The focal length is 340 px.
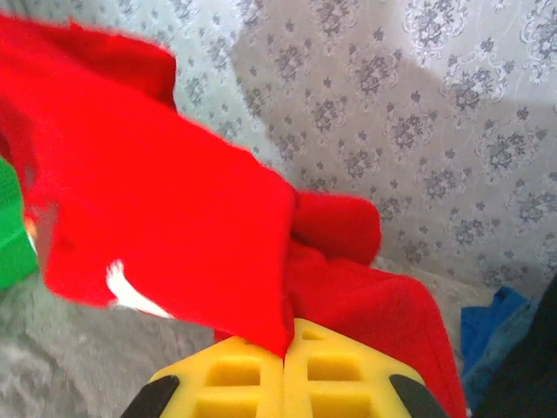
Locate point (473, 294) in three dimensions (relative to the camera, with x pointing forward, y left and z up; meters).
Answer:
(0.514, -0.296, -0.130)

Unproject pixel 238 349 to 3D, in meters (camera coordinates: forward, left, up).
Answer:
(0.074, 0.009, -0.031)

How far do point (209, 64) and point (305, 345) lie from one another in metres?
0.533

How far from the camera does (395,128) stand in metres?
0.450

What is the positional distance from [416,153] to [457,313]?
24.0 cm

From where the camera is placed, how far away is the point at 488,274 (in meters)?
0.507

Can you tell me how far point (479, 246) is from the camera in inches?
19.25

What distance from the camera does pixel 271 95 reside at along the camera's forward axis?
50.8cm

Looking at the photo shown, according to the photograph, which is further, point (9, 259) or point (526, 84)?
point (9, 259)

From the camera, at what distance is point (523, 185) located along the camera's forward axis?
417 millimetres

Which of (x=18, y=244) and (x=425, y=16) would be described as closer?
(x=425, y=16)

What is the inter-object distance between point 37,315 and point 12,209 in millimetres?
300

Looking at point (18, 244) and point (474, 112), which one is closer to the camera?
point (474, 112)

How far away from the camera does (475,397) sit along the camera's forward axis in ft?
1.129

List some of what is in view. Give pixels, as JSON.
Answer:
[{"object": "green basket", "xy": [11, 231]}]

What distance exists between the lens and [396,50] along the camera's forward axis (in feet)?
1.307

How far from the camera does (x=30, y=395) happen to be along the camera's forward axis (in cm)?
40.1

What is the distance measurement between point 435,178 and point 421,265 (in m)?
0.162
